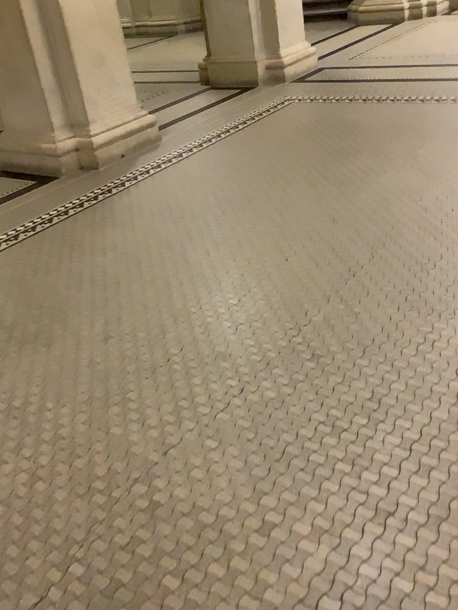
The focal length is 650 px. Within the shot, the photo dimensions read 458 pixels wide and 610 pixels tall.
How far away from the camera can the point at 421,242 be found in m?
2.95

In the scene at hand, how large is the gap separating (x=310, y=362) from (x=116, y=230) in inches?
70.0

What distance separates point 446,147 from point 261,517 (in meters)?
3.16

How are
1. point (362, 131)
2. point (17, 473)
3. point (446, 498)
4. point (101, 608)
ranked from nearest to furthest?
point (101, 608) < point (446, 498) < point (17, 473) < point (362, 131)

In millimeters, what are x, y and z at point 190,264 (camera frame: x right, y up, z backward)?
(-183, 195, -3116)

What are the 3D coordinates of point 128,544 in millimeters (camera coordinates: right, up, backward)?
(-253, -608, -1687)

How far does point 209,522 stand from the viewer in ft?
5.60

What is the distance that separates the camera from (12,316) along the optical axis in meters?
2.92

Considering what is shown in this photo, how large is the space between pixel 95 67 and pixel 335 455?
373cm

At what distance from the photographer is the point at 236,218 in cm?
355

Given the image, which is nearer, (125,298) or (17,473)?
(17,473)

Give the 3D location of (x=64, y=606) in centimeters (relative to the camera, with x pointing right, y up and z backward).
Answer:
(-38, -70, -156)

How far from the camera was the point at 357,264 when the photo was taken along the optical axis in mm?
2865

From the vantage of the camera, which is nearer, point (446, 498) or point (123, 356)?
point (446, 498)

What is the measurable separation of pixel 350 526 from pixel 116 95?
4054 millimetres

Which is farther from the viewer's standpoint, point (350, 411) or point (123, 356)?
point (123, 356)

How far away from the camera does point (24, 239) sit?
3.75 metres

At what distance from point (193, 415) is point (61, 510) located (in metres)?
0.49

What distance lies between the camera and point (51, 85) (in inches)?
181

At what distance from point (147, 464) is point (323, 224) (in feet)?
5.87

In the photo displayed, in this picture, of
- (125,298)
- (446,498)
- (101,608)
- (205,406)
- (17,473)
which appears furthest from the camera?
(125,298)

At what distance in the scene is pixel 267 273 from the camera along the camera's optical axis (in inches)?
115

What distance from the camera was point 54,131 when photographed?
4747 millimetres
